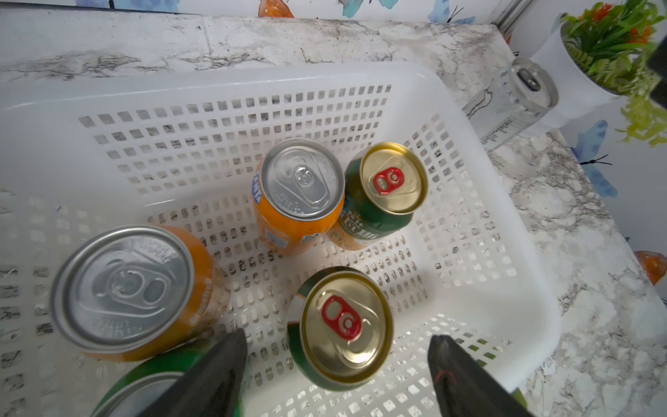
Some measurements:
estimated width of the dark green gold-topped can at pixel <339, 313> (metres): 0.06
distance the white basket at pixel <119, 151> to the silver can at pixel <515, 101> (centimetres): 32
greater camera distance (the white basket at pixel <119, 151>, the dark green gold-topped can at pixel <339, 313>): white basket
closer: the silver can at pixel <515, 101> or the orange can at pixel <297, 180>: orange can
